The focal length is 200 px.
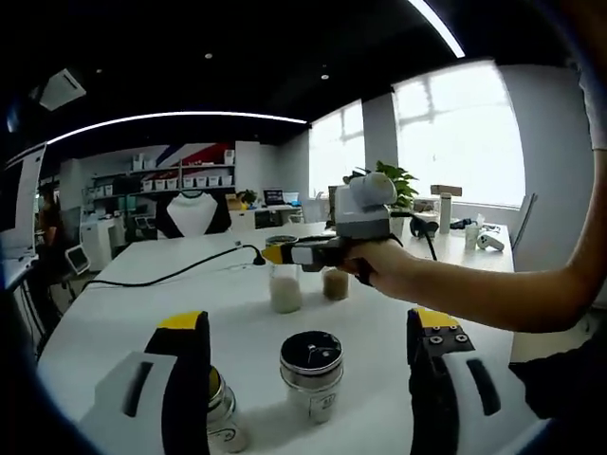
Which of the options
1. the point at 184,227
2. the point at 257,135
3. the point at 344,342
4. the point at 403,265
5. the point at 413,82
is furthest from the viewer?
the point at 257,135

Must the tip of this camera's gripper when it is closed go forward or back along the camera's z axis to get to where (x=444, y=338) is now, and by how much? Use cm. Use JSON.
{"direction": "back", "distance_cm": 5.9}

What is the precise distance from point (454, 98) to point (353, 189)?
2.615m

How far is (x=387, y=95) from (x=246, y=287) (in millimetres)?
3104

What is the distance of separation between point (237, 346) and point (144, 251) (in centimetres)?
71.3

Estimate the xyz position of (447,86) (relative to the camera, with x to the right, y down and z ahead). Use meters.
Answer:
(1.708, -1.724, 1.566)

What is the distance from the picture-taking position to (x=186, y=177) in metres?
4.052

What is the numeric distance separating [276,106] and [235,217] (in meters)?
2.516

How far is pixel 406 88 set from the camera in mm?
2096

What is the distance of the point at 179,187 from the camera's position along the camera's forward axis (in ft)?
12.964

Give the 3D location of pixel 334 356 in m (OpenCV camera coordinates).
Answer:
(0.016, 0.085, 0.108)

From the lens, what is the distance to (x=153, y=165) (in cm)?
357.7

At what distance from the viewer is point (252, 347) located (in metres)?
0.217

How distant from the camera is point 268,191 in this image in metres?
3.327

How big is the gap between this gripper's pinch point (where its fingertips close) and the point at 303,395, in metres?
0.072

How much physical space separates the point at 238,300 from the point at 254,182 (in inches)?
194.87

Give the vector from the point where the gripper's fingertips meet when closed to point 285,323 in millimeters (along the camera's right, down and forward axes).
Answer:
(-34, 100, 152)

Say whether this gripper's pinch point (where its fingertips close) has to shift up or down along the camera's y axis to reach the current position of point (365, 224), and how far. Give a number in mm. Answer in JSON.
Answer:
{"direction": "up", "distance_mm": 52}

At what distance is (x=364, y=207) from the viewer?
0.218 m

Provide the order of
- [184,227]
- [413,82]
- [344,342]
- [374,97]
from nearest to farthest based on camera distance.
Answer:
[344,342] < [184,227] < [413,82] < [374,97]

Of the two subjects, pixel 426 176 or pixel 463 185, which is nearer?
pixel 463 185

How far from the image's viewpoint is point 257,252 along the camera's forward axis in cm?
53.8

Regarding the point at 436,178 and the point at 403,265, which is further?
the point at 436,178

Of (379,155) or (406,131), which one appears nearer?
(406,131)

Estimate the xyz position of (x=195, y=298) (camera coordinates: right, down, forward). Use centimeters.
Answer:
(-22.6, 14.5, 33.1)

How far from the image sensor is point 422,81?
1838 millimetres

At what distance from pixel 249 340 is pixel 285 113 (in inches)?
178.46
